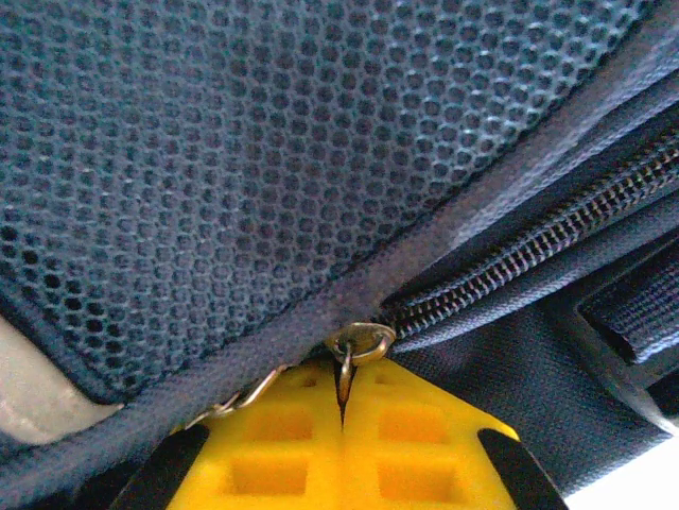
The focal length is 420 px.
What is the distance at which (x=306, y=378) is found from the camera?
0.262 feet

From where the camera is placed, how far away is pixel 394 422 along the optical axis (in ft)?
0.231

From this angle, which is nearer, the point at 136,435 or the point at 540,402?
the point at 136,435

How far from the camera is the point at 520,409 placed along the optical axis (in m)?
0.094

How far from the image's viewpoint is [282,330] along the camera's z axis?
67 millimetres

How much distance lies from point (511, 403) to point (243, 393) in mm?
62

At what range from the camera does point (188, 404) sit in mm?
68

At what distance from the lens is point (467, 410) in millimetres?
69

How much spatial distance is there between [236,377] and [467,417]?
0.038 m

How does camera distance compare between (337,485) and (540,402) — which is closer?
(337,485)

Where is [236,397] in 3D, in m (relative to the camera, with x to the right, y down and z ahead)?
(-0.017, 0.024, 0.070)

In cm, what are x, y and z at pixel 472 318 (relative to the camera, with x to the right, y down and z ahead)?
(2.5, 1.2, 7.8)

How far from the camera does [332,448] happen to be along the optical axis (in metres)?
0.059

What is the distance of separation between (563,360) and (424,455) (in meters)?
0.051

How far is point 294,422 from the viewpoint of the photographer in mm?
70

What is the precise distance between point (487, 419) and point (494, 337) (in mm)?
31

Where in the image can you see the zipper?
(530, 251)
